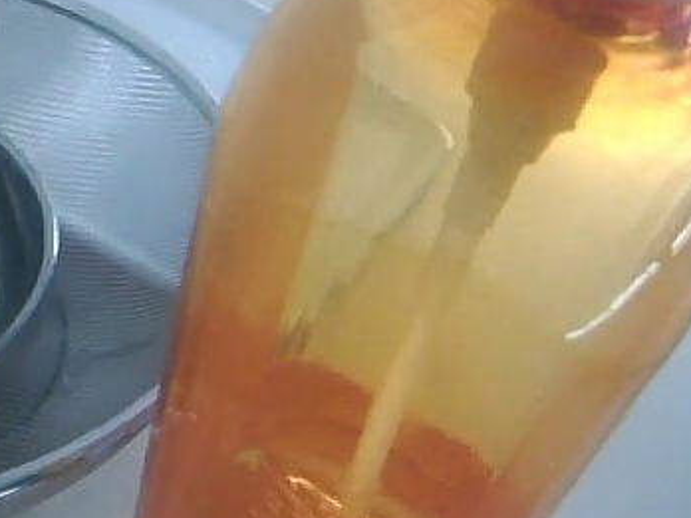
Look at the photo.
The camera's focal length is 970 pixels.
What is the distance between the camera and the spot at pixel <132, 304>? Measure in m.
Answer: 0.339 m
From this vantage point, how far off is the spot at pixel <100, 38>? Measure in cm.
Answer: 35.1 cm
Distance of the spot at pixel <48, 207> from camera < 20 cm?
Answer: nope
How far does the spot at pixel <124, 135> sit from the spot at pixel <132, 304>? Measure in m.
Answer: 0.063 m
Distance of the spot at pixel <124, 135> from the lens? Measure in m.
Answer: 0.356 m
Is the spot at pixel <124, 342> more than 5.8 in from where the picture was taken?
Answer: yep
